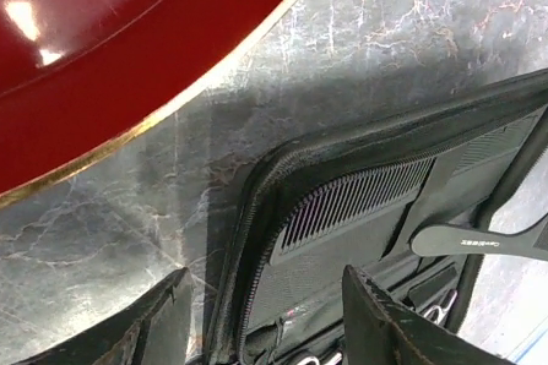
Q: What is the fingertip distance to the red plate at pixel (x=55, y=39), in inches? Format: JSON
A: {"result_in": 3.4}
